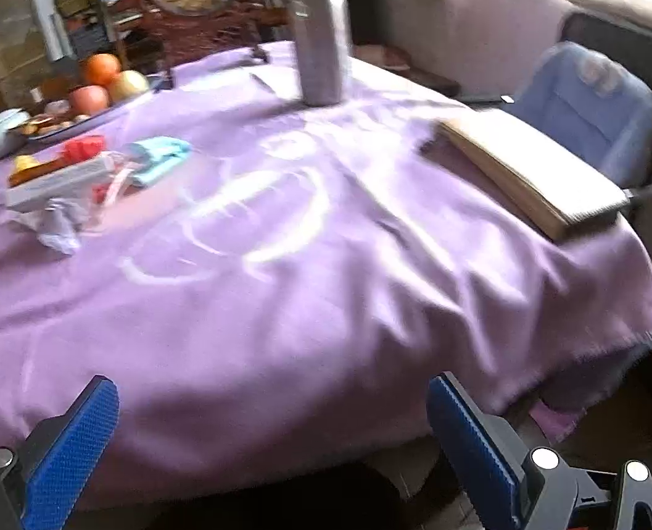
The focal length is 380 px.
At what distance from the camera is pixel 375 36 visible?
1672 millimetres

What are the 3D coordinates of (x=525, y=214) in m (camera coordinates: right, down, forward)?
(0.133, -0.033, 0.226)

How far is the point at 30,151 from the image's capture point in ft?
1.778

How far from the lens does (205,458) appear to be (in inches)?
6.17

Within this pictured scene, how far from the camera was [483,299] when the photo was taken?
0.183m

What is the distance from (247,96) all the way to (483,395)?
0.499m

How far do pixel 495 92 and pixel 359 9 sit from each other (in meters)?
0.867

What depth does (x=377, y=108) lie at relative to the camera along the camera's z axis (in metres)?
0.404

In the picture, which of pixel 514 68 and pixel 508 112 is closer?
pixel 508 112

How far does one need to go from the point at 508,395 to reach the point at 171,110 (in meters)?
0.574

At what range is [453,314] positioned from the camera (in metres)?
0.176

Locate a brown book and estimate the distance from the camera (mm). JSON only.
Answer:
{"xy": [525, 172], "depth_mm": 237}

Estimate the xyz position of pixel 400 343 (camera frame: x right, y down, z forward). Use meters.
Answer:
(0.035, 0.036, 0.172)

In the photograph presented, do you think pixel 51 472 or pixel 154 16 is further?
pixel 154 16

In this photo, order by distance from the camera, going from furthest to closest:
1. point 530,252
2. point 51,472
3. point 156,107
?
point 156,107 > point 530,252 > point 51,472

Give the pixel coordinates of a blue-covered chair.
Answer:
[592,110]

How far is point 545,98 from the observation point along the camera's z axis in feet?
2.471

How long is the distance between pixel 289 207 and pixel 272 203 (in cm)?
1.5

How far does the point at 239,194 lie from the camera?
0.954 ft
